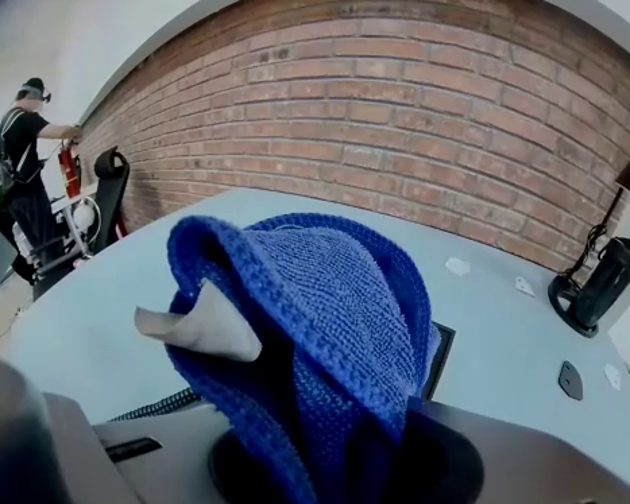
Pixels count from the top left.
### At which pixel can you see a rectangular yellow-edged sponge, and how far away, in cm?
no rectangular yellow-edged sponge in view

### What distance separates the point at (348, 410) from the camera?
about 5.7 centimetres

### The point at (436, 216) is how far from the camera?
about 49.6 centimetres

### How far off is the point at (479, 372) from the blue cloth at (306, 330)?
about 24.7 centimetres

